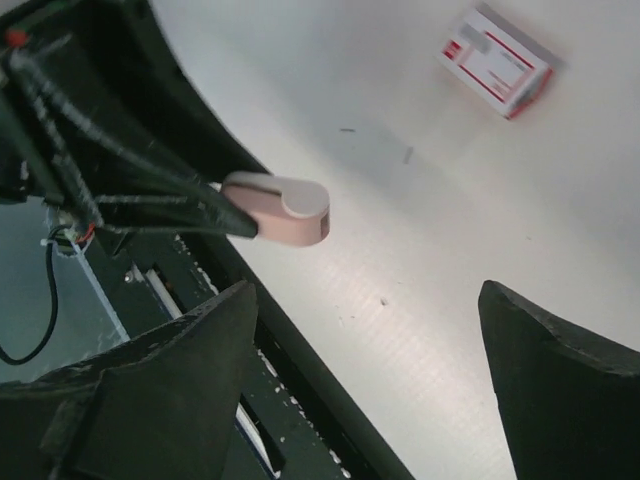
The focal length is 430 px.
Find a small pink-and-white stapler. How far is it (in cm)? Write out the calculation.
Position in the image: (285, 202)
Opposite edges: (233, 202), (329, 218)
Span in the image = sqrt((329 - 233)^2 + (218 - 202)^2) = 97 px
Physical span: about 5.2 cm
Depth = focal length * physical span / span in the image = 430 * 5.2 / 97 = 23.1 cm
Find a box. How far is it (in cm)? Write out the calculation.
Position in the image: (491, 55)
Opposite edges: (455, 28), (540, 94)
Span in the image = sqrt((540 - 455)^2 + (94 - 28)^2) = 108 px
Physical span: about 7.1 cm
Depth = focal length * physical span / span in the image = 430 * 7.1 / 108 = 28.3 cm
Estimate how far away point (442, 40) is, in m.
0.298
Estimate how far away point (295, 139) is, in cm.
35.3
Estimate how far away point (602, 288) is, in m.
0.245
